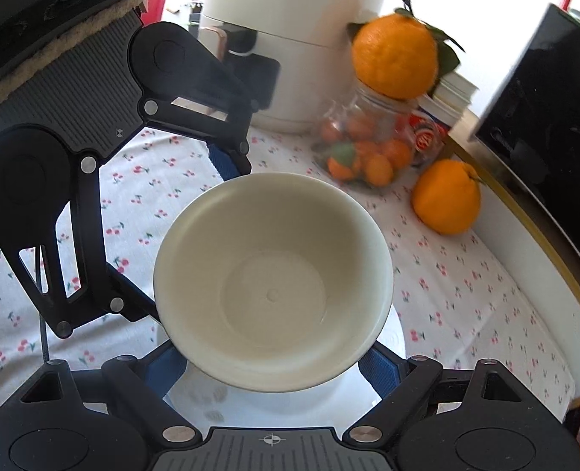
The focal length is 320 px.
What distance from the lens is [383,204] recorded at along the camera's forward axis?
39.2 centimetres

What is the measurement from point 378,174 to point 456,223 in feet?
0.388

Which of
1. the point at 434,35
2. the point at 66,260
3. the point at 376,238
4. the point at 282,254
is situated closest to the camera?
the point at 376,238

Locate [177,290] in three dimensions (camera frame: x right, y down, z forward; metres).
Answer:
(-0.047, 0.023, 0.127)

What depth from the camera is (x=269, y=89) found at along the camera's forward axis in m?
0.383

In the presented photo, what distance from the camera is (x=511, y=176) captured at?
0.441m

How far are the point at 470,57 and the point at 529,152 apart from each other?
29.9cm

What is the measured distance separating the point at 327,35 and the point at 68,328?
0.386 metres

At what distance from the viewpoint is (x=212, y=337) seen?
0.124 meters

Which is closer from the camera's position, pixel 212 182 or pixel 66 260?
pixel 66 260

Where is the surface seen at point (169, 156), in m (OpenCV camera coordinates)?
(-0.140, -0.096, 0.349)

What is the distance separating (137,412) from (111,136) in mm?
106

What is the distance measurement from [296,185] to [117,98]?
0.093 m

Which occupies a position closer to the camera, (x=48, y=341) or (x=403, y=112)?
(x=48, y=341)

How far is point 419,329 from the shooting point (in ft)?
0.950

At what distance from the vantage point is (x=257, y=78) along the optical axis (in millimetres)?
377

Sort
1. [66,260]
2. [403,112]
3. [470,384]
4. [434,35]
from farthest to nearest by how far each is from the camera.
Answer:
[403,112] > [434,35] > [66,260] > [470,384]

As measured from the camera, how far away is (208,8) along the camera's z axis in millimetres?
345

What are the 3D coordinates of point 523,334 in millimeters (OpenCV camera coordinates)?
(322, 125, 333)

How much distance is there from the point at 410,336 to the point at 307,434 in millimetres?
260

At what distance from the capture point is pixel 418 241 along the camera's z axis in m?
0.373

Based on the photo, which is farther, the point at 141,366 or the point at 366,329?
the point at 366,329

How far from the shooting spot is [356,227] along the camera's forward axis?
145 millimetres
